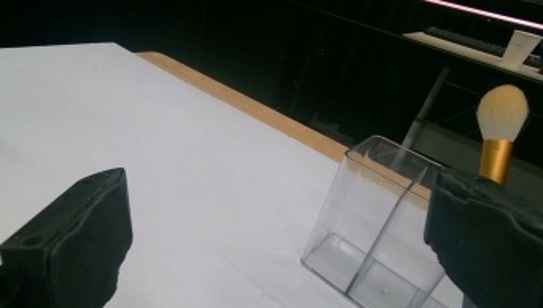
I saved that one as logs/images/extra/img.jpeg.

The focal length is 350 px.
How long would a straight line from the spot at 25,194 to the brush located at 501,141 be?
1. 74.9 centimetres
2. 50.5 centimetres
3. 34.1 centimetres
3

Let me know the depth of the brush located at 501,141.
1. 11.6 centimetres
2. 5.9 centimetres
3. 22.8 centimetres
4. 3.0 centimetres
3

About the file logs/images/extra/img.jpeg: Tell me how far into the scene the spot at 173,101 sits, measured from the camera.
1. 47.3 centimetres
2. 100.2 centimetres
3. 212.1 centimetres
1

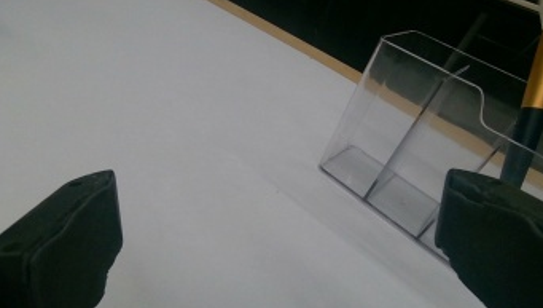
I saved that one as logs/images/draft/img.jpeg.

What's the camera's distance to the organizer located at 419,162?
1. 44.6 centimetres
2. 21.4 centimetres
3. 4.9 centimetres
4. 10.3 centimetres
2

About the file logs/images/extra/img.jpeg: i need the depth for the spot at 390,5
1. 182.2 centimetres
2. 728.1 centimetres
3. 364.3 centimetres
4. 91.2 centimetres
1

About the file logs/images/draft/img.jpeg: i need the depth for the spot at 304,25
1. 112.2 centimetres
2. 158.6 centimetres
2

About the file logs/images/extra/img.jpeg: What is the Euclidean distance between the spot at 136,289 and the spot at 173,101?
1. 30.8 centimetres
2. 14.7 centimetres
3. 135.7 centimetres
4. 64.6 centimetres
1

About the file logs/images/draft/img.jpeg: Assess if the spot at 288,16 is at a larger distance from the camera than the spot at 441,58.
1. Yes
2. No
1

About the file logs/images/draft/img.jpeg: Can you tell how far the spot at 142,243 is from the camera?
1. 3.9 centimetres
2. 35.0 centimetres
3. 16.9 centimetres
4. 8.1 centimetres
3

